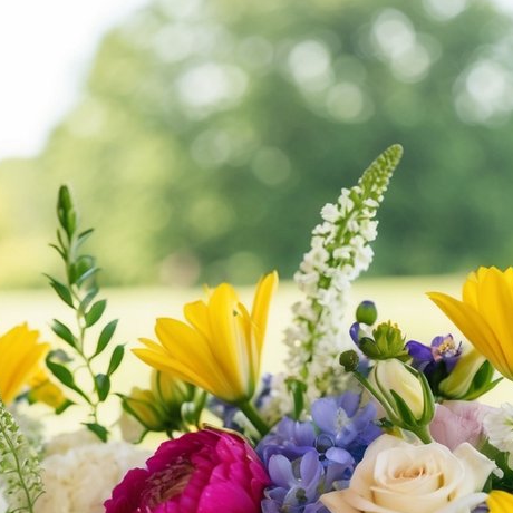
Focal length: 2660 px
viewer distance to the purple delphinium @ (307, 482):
46.9 in
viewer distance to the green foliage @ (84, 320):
52.5 in
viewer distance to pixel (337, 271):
50.1 in
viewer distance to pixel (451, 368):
49.0 in
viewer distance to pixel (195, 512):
47.3 in
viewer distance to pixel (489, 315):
46.6 in
